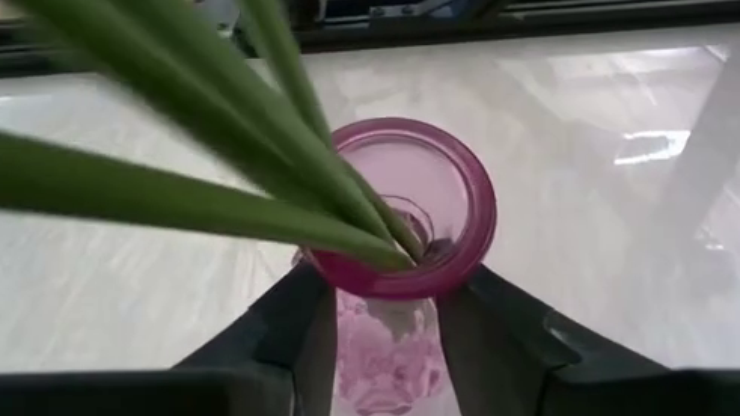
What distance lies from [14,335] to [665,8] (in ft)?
1.396

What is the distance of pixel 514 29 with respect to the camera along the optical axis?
1.136ft

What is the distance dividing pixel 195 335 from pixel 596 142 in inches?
8.69

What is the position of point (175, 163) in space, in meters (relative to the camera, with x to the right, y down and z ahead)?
(-0.111, -0.025, 0.271)

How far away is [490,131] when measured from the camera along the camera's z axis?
276 mm

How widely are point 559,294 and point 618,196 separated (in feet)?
0.222

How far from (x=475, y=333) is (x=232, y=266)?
159mm

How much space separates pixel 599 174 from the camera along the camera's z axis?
9.77 inches

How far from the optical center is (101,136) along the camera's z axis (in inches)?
11.55

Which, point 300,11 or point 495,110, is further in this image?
point 300,11

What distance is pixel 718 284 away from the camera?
7.91 inches

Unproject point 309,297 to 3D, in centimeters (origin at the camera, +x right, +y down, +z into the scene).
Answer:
(-1.0, 1.4, 7.9)

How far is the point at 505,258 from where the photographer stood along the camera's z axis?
0.215 metres

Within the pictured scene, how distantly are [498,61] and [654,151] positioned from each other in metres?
0.116

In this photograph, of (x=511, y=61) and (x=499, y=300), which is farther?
(x=511, y=61)

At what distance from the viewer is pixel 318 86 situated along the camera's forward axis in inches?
12.56

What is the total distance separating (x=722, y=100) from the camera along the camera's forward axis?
28.3 cm

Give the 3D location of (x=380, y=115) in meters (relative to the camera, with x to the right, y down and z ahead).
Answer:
(0.006, -0.056, 0.293)

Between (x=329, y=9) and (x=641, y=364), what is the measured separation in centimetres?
34.5

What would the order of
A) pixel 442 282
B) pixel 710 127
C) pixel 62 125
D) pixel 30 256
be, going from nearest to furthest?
pixel 442 282, pixel 30 256, pixel 710 127, pixel 62 125

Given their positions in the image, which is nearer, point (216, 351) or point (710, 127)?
point (216, 351)

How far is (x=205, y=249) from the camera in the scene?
0.745 ft

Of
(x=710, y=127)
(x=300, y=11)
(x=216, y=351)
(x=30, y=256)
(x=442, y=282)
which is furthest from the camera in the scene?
(x=300, y=11)
